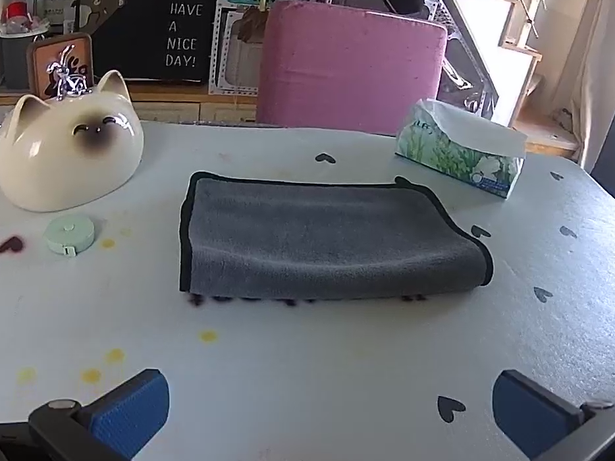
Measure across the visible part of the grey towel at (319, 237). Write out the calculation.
Actual size ~ 28.9 cm
Edges: (180, 234), (479, 242)
Size in pixels = sqrt((479 - 180)**2 + (242 - 234)**2) = 299 px
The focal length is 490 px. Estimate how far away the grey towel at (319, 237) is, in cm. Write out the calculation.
Depth = focal length * actual size / size in pixels = 490 * 28.9 / 299 = 47.4 cm
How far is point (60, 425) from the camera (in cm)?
8.3
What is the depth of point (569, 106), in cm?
273.8
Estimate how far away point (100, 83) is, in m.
0.46
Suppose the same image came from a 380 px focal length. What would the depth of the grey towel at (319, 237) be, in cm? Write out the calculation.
Depth = focal length * actual size / size in pixels = 380 * 28.9 / 299 = 36.7 cm
